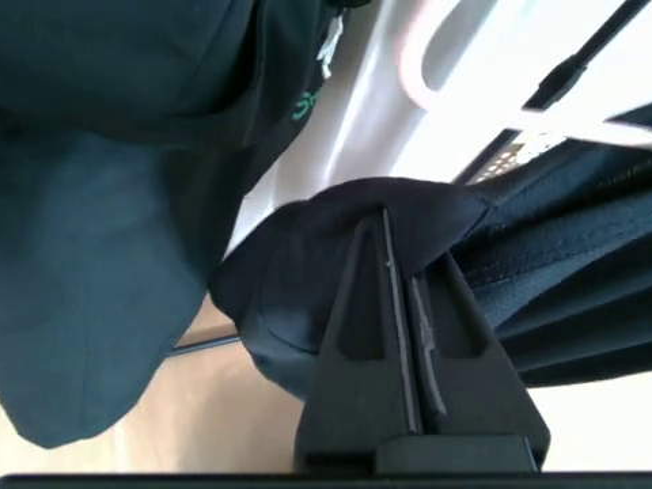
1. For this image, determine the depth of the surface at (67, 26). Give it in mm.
approximately 150 mm
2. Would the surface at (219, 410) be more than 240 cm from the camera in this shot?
no
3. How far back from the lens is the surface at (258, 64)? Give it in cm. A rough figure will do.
approximately 21 cm
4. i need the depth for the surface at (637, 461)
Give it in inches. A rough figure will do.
approximately 47 in
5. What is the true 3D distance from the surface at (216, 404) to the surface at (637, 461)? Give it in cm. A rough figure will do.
approximately 118 cm
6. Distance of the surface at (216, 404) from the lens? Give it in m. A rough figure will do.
approximately 1.02 m
